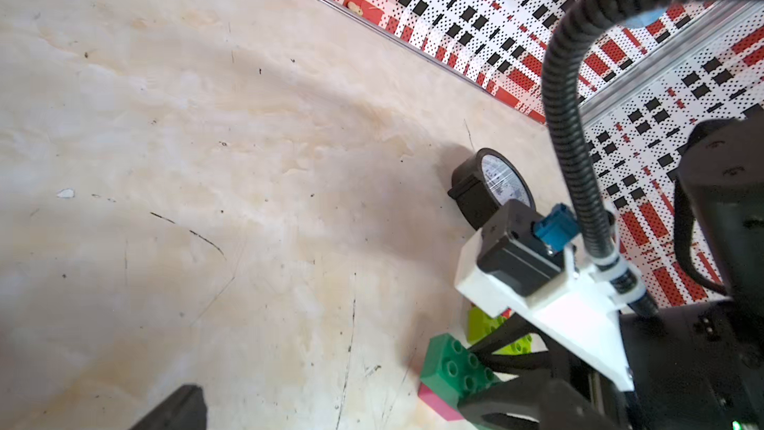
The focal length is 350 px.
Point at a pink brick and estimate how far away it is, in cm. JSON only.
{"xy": [425, 394], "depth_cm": 25.7}
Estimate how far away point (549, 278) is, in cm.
16.3
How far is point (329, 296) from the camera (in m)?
0.260
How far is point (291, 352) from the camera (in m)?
0.224
